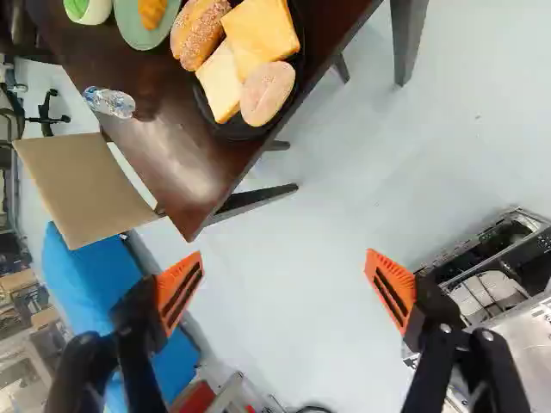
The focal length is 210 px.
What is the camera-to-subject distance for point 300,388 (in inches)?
60.16

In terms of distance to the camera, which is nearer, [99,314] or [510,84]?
[510,84]

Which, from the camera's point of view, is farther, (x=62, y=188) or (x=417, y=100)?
(x=417, y=100)

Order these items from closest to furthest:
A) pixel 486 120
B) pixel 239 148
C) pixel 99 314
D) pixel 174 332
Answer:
1. pixel 239 148
2. pixel 486 120
3. pixel 99 314
4. pixel 174 332

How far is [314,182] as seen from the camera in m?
1.143

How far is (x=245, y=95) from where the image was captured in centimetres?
33.8

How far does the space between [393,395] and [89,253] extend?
246.3 centimetres

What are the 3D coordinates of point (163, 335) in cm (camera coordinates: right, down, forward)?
(-7.2, 7.1, 12.3)

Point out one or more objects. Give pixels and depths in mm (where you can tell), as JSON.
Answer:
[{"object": "seeded roll", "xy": [202, 44], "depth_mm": 365}, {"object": "green plate", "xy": [134, 33], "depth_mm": 474}, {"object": "dark plate", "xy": [237, 131], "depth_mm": 412}, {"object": "beige armchair", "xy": [83, 184], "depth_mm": 761}, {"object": "clear bottle", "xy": [110, 101]}, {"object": "round bun", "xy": [266, 90], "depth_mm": 320}]

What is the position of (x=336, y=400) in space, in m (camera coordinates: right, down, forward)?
(0.351, 1.264, 1.411)

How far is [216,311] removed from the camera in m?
1.744

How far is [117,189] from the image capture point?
830 mm

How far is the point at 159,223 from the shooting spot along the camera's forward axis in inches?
69.80

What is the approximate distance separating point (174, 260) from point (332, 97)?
1739 mm

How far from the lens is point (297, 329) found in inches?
56.02

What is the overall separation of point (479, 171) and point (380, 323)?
89.3 centimetres

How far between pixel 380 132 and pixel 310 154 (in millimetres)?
348

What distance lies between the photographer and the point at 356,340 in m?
1.249
